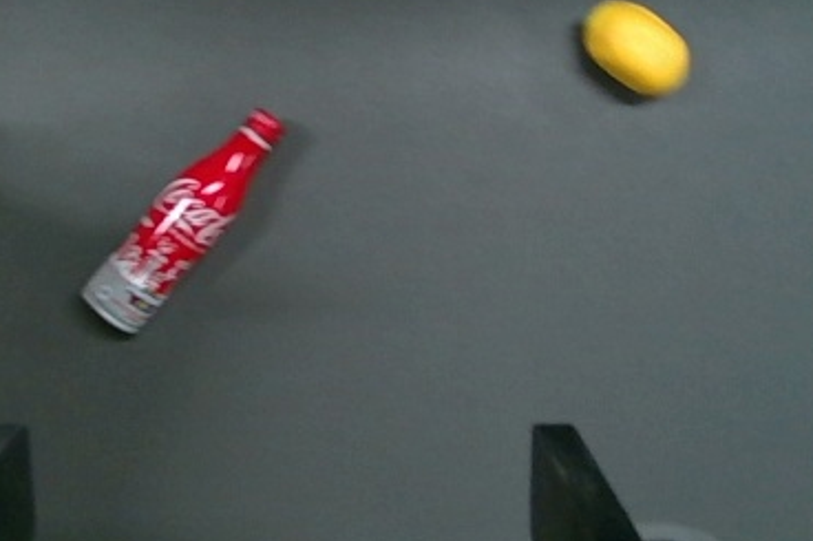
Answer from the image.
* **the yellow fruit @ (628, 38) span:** 9 cm
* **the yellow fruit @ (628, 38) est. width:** 6 cm
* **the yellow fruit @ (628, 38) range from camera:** 61 cm
